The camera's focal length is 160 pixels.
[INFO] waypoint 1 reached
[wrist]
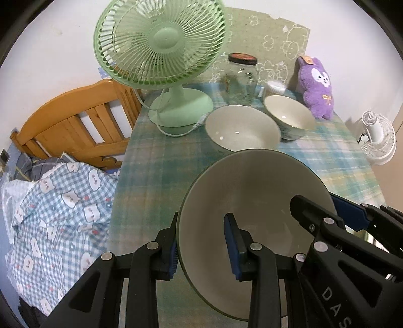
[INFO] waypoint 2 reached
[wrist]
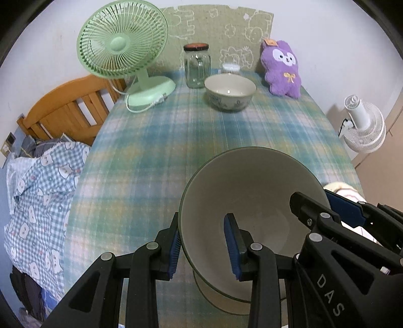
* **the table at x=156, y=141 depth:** 319 millimetres
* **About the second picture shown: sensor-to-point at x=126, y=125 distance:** 353 millimetres
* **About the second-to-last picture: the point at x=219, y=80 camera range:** 435 millimetres
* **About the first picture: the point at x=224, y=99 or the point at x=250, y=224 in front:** The point at x=250, y=224
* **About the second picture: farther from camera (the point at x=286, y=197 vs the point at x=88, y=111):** The point at x=88, y=111
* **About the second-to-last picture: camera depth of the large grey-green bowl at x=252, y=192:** 131 millimetres
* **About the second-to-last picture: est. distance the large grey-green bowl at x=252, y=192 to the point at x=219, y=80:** 446 millimetres
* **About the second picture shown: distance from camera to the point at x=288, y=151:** 297 millimetres
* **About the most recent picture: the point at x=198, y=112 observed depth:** 362 millimetres
